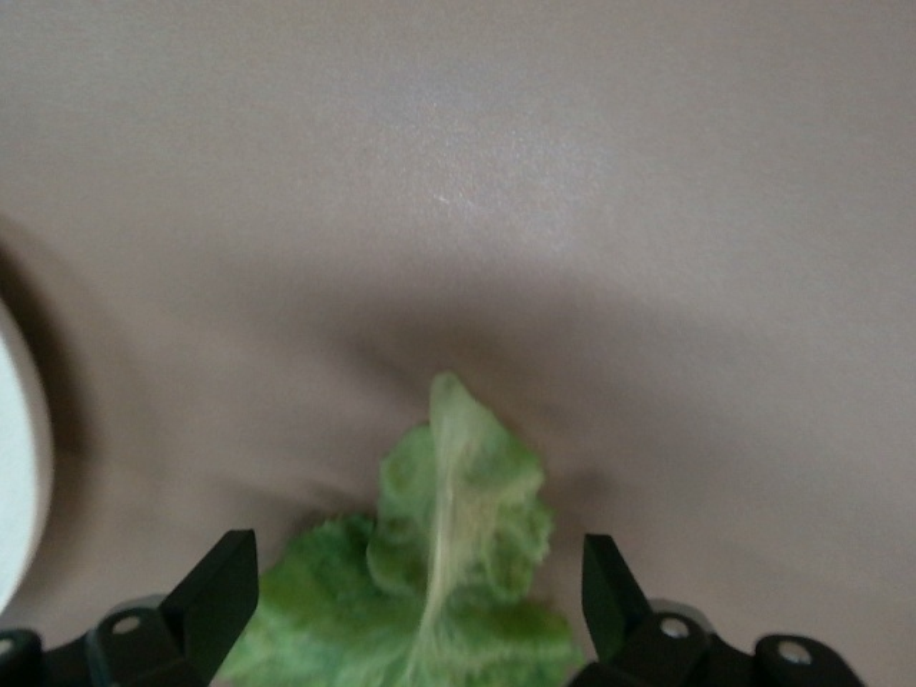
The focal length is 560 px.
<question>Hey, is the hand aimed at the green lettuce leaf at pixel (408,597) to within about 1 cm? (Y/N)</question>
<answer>N.</answer>
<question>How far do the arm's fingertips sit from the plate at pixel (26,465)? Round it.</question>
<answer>It measures 13 cm.</answer>
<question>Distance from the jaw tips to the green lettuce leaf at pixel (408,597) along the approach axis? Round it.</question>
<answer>About 2 cm.</answer>
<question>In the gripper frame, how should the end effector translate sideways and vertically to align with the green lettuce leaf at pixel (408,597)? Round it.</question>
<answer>Shift 1 cm to the left and 3 cm down.</answer>
